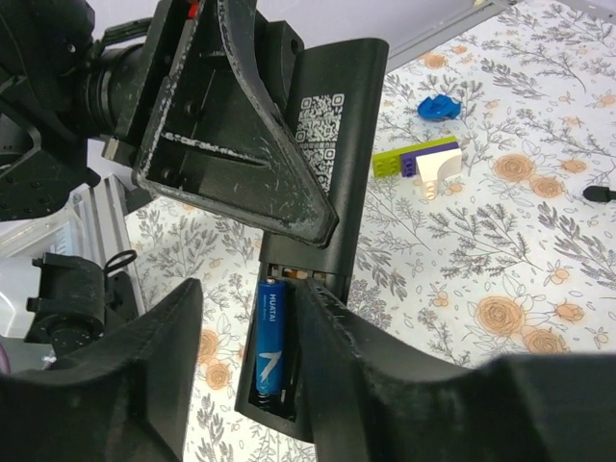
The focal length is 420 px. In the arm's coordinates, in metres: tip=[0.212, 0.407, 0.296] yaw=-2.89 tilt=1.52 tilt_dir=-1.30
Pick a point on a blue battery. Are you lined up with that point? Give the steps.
Blue battery: pixel (271, 289)
Going straight down, the gripper lands at: (254, 294)
Gap right in the image ≈ 0.006 m
Gap up in the image ≈ 0.000 m
Image right, in the arm's axes = (cos(yaw), sin(yaw)) = (cos(-2.89), sin(-2.89)) = (-0.969, -0.249)
Image up, in the arm's axes = (-sin(yaw), cos(yaw)) = (0.249, -0.969)
Move = gap right × image right + gap up × image up = 0.006 × (-0.969, -0.249) + 0.000 × (0.249, -0.969) = (-0.006, -0.001) m
Goal = tip + move = (0.212, 0.407) + (-0.006, -0.001) = (0.206, 0.406) m
Distance to move = √((-0.006)² + (-0.001)²) = 0.006 m
Lined up (within 0.02 m)? 0.006 < 0.02, so yes
